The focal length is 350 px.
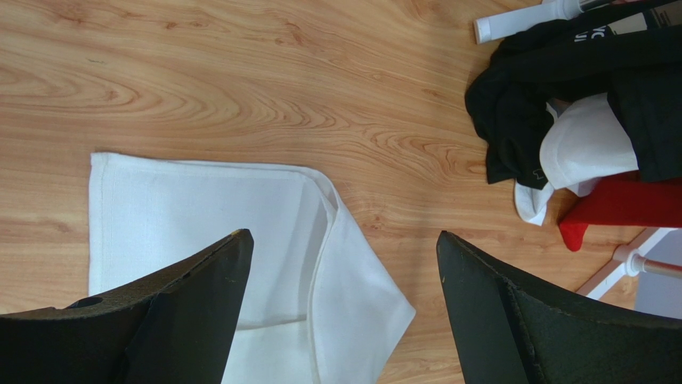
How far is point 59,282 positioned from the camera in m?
0.280

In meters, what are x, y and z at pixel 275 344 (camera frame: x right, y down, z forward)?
(-0.076, 0.161, 0.372)

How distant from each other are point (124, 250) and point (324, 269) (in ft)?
0.597

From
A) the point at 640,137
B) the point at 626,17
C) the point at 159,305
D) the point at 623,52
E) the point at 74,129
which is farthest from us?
the point at 626,17

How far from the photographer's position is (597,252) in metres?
0.653

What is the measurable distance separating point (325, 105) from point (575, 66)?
27.2 cm

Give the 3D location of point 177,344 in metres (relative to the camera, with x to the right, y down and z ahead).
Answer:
(-0.041, 0.036, 0.084)

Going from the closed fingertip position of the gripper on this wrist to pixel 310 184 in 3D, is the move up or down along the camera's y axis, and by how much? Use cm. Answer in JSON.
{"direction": "up", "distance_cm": 3.0}

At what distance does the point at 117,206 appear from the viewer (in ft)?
0.954

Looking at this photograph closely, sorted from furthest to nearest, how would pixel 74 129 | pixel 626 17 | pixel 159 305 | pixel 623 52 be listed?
pixel 626 17 > pixel 623 52 > pixel 74 129 > pixel 159 305

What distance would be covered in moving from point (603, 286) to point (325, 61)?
652 mm

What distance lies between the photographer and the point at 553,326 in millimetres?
66

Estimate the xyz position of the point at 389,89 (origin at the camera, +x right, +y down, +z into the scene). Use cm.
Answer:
(5.1, -12.4, 40.6)

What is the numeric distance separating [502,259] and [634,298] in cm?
45.7

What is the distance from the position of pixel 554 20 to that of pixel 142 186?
1.768 feet

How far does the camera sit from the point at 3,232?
26.1 centimetres

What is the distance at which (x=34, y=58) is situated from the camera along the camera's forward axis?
0.260 meters

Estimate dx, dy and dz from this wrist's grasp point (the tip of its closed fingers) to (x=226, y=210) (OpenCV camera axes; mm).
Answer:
(-115, -4, 184)

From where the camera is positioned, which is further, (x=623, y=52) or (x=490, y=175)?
(x=490, y=175)

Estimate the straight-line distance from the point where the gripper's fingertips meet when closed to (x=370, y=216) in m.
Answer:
0.264

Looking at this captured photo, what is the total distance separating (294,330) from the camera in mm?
381

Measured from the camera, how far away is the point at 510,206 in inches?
20.66

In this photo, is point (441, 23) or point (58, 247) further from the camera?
point (441, 23)

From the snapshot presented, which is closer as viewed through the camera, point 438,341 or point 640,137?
point 640,137

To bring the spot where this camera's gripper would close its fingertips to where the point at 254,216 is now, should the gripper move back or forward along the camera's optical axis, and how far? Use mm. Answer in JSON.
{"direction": "forward", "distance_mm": 198}

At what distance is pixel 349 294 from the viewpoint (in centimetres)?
37.0

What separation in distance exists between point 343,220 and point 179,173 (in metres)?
0.164
